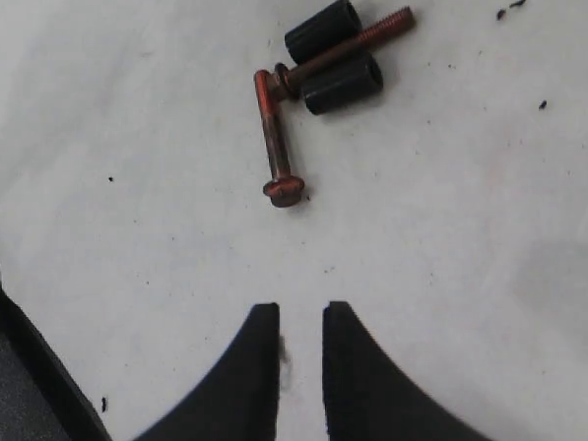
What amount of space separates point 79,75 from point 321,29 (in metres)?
0.202

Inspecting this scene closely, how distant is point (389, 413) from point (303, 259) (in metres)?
0.152

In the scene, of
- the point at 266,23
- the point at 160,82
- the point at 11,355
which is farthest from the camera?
the point at 11,355

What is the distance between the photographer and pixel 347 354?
9.4 cm

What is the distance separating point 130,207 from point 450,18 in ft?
0.676

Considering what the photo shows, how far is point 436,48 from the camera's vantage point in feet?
0.647

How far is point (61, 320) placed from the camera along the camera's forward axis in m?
0.319

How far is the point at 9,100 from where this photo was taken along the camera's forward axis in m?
0.382

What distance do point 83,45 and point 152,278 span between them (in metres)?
0.178

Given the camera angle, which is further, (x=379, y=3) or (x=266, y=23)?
(x=266, y=23)

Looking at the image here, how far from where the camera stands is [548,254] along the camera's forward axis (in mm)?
172

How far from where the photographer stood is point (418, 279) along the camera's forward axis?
0.647 ft

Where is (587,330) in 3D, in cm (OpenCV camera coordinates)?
(9.9, 3.7, 16.5)

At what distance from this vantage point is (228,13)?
0.265m

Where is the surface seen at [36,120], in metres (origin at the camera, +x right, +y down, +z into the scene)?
(-0.191, -0.074, 0.359)

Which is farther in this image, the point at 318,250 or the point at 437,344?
the point at 318,250

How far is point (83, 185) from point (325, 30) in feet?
0.649

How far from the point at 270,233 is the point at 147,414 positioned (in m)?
0.125

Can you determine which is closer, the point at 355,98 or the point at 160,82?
the point at 355,98

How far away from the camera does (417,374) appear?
0.196m

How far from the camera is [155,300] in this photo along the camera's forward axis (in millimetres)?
276

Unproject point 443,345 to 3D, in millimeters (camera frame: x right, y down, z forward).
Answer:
(58, 48, 191)

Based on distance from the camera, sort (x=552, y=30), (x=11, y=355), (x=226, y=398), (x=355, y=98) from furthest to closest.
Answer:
(x=11, y=355) → (x=355, y=98) → (x=552, y=30) → (x=226, y=398)
